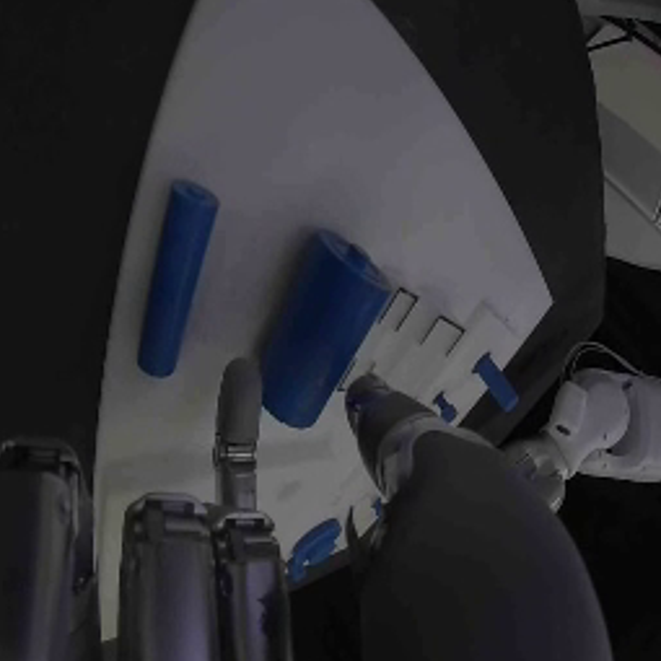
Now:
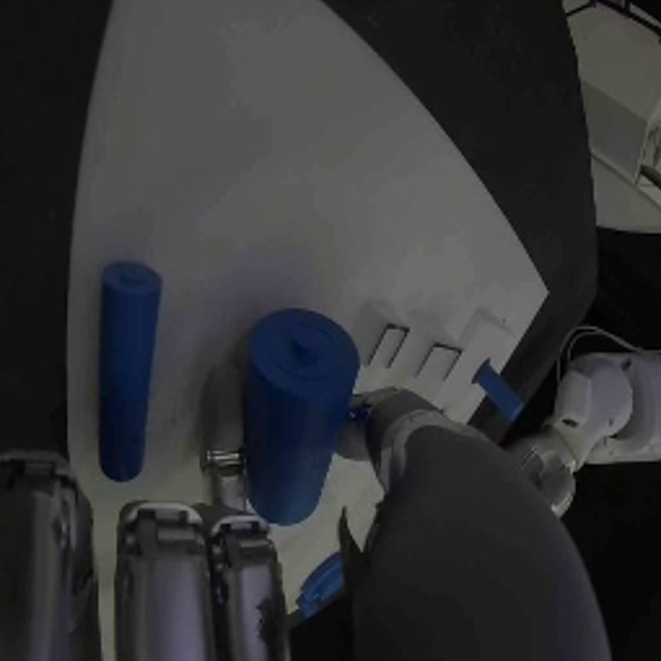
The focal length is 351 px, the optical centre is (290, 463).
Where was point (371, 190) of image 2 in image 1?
[398, 169]
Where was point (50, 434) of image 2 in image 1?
[96, 326]
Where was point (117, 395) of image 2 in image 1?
[169, 293]
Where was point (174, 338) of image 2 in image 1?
[218, 260]
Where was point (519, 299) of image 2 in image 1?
[524, 300]
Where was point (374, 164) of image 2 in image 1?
[402, 147]
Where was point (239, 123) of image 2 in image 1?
[297, 90]
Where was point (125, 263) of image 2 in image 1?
[190, 182]
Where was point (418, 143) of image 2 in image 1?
[442, 136]
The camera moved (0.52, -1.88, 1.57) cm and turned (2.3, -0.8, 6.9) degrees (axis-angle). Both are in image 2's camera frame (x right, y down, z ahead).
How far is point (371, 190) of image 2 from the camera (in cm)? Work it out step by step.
In image 1: (398, 169)
Lens distortion: too large to triangulate
Depth by eye ≈ 10.6 cm
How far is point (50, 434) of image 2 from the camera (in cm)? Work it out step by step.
In image 1: (96, 326)
Lens distortion: too large to triangulate
Depth by eye ≈ 9.7 cm
